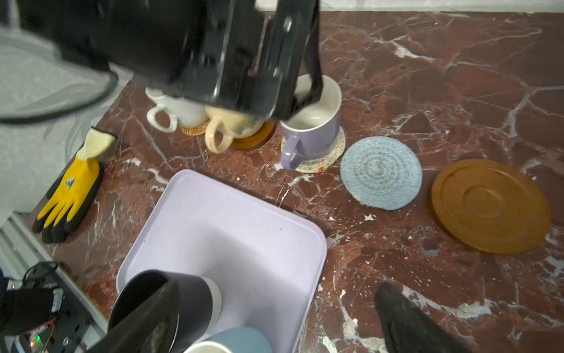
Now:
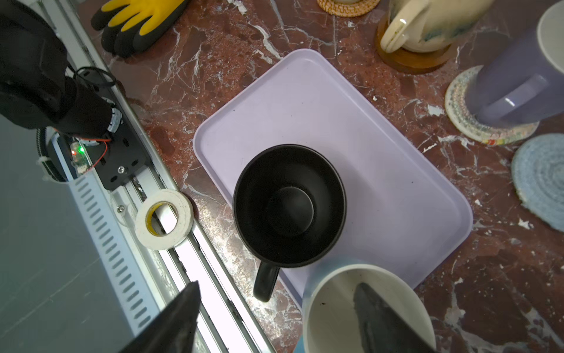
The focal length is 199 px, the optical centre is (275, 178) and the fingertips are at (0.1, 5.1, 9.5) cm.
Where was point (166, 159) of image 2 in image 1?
[103, 309]
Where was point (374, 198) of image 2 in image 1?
[258, 257]
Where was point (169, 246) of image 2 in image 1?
out of view
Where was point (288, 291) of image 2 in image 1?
out of view
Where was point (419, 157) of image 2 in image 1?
[275, 209]
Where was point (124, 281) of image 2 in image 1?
out of view
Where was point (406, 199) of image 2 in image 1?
[280, 245]
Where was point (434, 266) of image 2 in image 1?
[313, 293]
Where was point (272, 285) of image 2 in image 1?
out of view
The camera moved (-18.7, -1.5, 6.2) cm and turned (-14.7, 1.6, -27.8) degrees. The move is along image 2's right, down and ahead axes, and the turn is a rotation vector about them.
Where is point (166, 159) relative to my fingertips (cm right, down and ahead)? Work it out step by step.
In image 1: (103, 309)
Lens distortion: small
Without the rotation = (103, 309) rotated by (14.7, -1.6, 27.8) degrees = (78, 162)
Parallax in x = 78 - 166 = -88 px
Pixels from centre = 78 - 275 = -197 px
Depth = (focal length × move right - pixels from centre × move ahead) / parallax = (199 × (-18.7) - (-197) × 6.2) / (-88) = (-3721.3 - (-1221.4)) / (-88) = -2499.9 / (-88) = 28.4 cm
Right of the camera ≈ -15.5 cm
Down from the camera ≈ -2.5 cm
From the fingertips = (right, down, depth) - fingertips = (-15.5, -2.5, 28.4) - (0.1, 5.1, 9.5) = (-15.6, -7.6, 18.9) cm
Between the fingers? no
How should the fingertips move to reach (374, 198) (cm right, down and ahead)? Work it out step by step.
In image 1: (258, 257)
Lens distortion: small
Without the rotation = (258, 257) rotated by (14.7, -1.6, 27.8) degrees = (232, 187)
Parallax in x = 232 - 374 = -142 px
Pixels from centre = 232 - 275 = -43 px
Depth = (focal length × move right - pixels from centre × move ahead) / parallax = (199 × (-18.7) - (-43) × 6.2) / (-142) = (-3721.3 - (-266.6)) / (-142) = -3454.7 / (-142) = 24.3 cm
Right of the camera = (x - centre x) × depth / focal length = (374 - 275) × 24.3 / 199 = 12.1 cm
Down from the camera = (y - centre y) × depth / focal length = (198 - 178) × 24.3 / 199 = 2.4 cm
From the fingertips = (right, down, depth) - fingertips = (12.1, 2.4, 24.3) - (0.1, 5.1, 9.5) = (12.0, -2.7, 14.8) cm
Between the fingers? no
